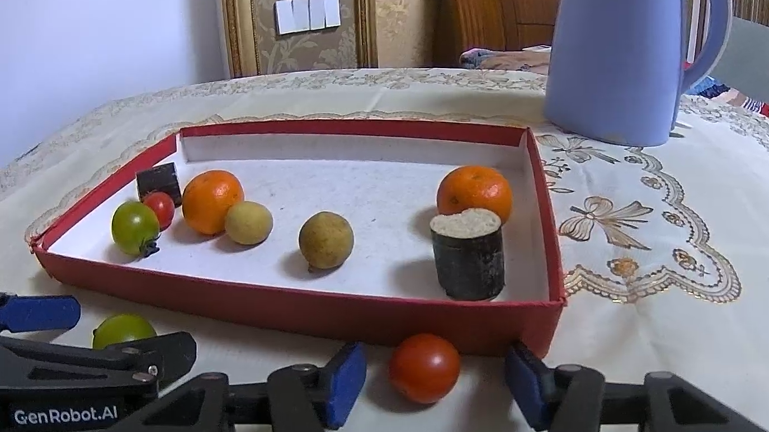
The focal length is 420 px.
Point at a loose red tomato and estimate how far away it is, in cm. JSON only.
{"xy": [425, 367], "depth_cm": 13.7}
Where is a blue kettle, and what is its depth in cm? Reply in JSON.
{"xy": [621, 39], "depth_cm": 33.9}
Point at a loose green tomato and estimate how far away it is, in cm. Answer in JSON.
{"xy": [123, 331], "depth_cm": 14.2}
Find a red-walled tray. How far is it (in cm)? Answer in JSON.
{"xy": [313, 318], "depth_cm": 16.7}
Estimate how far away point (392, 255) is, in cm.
22.7
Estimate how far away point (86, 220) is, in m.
0.23
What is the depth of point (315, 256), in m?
0.20
